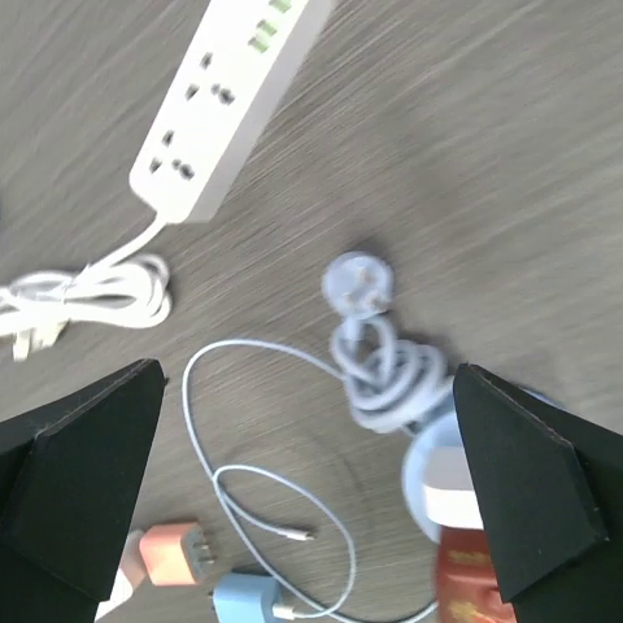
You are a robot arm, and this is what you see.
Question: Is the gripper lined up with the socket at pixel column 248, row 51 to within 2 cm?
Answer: nope

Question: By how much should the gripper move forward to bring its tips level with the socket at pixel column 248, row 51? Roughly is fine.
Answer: around 19 cm

